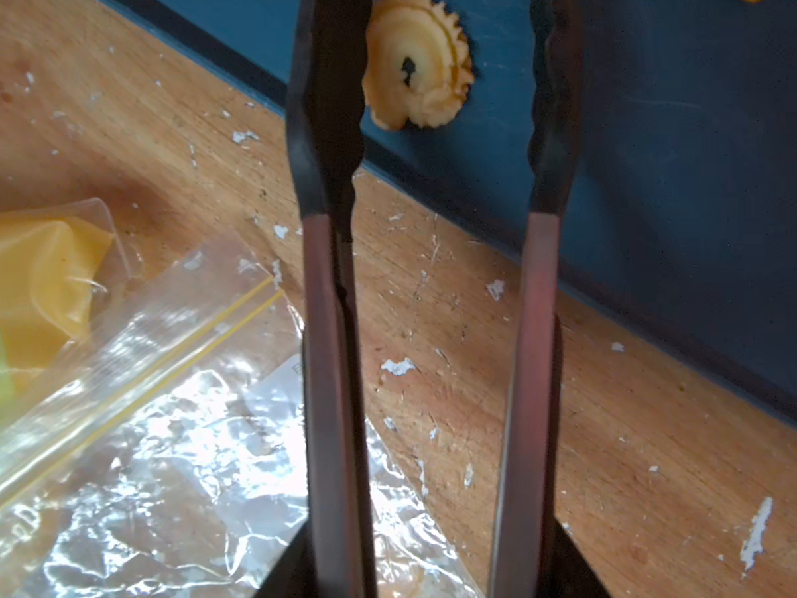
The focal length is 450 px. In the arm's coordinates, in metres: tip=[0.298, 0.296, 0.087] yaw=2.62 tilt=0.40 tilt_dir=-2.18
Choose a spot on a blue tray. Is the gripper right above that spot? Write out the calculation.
Blue tray: pixel (784, 233)
Spot straight below the gripper: (427, 420)
Offset right in the image ≈ 0.129 m
Offset up in the image ≈ 0.067 m
Image right, in the arm's axes = (cos(yaw), sin(yaw)) = (cos(2.62), sin(2.62)) = (-0.867, 0.498)
Image up, in the arm's axes = (-sin(yaw), cos(yaw)) = (-0.498, -0.867)
Move = offset right · image right + offset up · image up = 0.129 · (-0.867, 0.498) + 0.067 · (-0.498, -0.867) = (-0.145, 0.006) m
Goal = tip + move = (0.298, 0.296) + (-0.145, 0.006) = (0.153, 0.302) m
Length of the move = √((-0.145)² + 0.006²) = 0.145 m
Lined up (within 0.02 m)? 0.145 ≥ 0.02, so no
